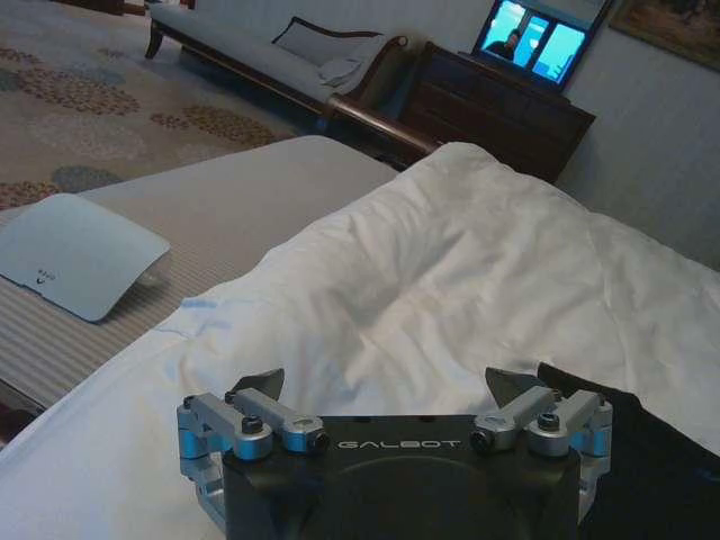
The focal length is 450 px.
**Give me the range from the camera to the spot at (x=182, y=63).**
3376 mm

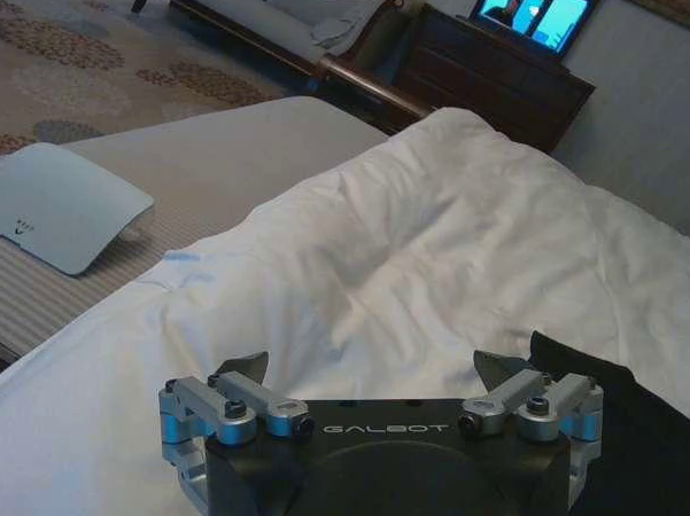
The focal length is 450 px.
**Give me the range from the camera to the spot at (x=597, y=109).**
2998 mm

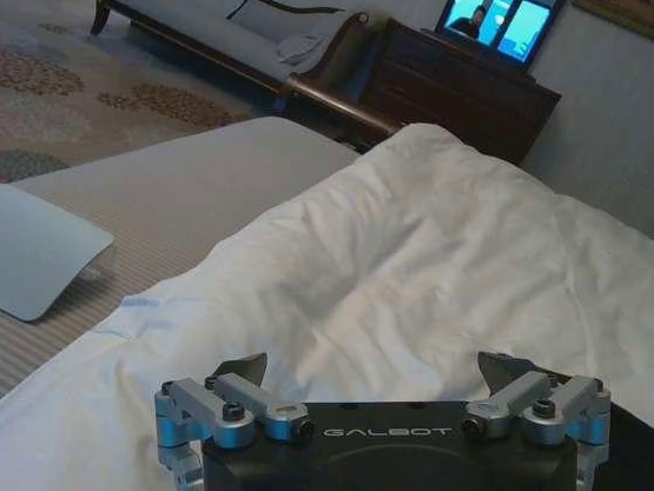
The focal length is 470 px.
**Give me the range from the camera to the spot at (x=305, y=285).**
476 mm

